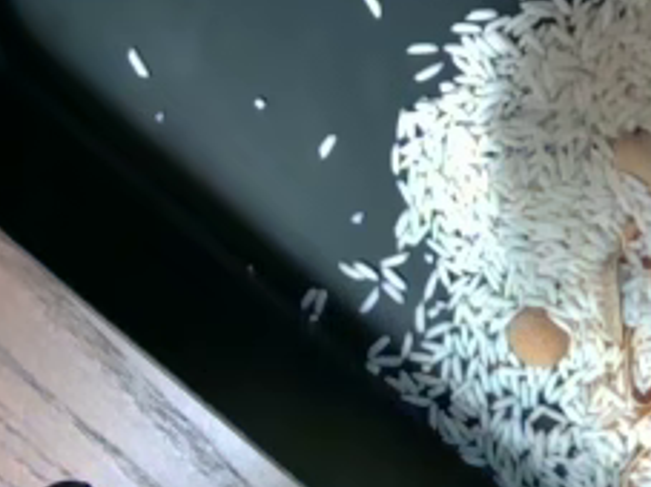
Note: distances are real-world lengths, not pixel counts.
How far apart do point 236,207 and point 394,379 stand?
0.171 ft

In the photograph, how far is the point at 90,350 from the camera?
0.757 feet

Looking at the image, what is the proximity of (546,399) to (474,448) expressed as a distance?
0.020m

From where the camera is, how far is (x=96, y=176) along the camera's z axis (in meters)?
0.214

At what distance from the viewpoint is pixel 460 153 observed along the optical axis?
0.198 m

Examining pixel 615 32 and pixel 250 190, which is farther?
pixel 250 190

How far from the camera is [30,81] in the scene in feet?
0.717

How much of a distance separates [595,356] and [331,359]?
0.192 ft

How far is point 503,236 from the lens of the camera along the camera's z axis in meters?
0.199

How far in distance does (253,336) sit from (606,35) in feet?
0.322

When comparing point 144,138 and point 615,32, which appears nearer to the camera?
point 615,32

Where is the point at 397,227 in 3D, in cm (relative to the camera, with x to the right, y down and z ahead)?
(1.6, -0.4, 20.5)

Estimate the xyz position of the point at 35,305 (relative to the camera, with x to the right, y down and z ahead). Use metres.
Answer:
(-0.065, 0.014, 0.231)

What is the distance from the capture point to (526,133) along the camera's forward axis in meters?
0.194

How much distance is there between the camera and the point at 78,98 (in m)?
0.217

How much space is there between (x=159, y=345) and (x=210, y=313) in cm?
2.1

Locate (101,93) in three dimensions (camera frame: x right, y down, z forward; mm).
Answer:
(-48, -33, 215)

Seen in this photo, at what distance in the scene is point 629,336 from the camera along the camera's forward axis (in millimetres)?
195

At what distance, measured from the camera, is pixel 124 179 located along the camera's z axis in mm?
216

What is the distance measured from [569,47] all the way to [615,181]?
0.099 ft
